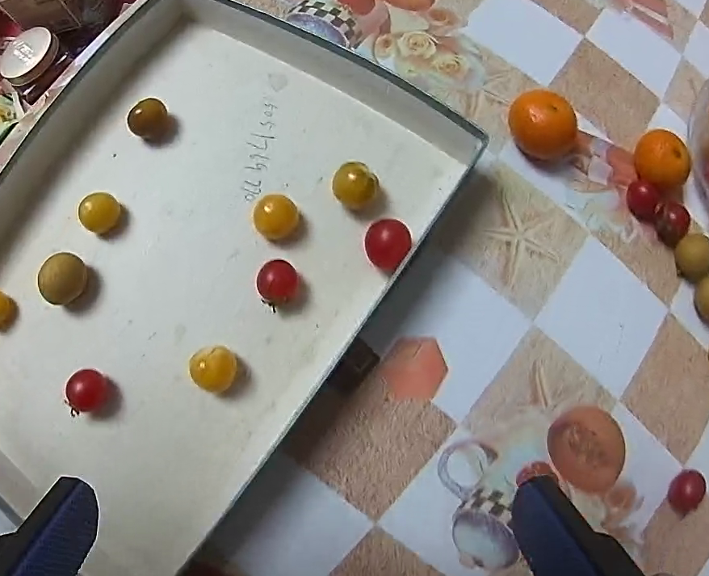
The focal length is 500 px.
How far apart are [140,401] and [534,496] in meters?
0.20

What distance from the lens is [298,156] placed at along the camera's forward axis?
0.25 m

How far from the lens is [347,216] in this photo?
24.9cm

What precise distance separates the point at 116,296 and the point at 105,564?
0.14 meters

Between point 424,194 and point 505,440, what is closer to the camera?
point 505,440

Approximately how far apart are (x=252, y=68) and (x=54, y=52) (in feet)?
1.09

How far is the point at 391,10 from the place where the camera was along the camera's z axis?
28.1cm

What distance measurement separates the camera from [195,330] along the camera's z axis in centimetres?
23.5

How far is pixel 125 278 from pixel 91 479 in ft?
0.36

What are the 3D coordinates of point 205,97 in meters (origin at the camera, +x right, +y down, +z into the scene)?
(-0.082, -0.111, 0.262)

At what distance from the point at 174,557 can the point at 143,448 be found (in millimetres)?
59

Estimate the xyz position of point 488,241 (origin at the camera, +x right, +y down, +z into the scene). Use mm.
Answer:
(70, -25, 252)

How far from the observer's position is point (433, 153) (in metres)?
0.26

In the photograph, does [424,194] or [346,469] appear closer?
[346,469]

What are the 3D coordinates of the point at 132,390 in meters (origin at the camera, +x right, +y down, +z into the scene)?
(-0.111, 0.051, 0.229)

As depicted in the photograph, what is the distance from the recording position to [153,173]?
0.25m

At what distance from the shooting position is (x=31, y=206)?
248 millimetres

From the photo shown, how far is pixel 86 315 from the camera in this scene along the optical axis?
9.28 inches

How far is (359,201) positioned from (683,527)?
10.43 inches

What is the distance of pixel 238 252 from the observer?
243 millimetres

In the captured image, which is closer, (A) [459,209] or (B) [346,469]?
(B) [346,469]
